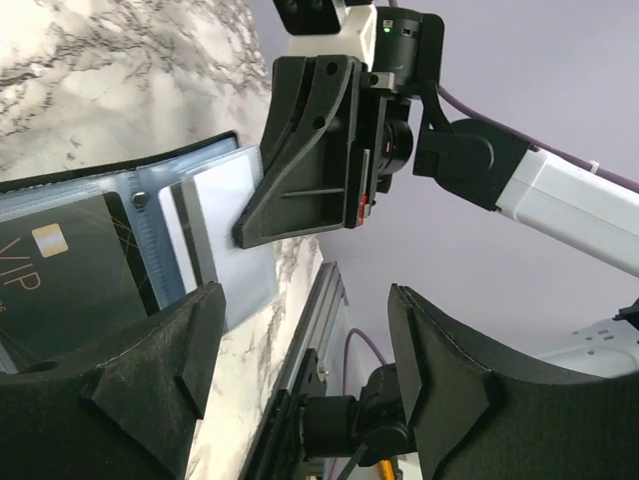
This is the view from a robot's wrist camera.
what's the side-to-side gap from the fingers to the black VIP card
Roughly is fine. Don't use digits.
Left nine centimetres.
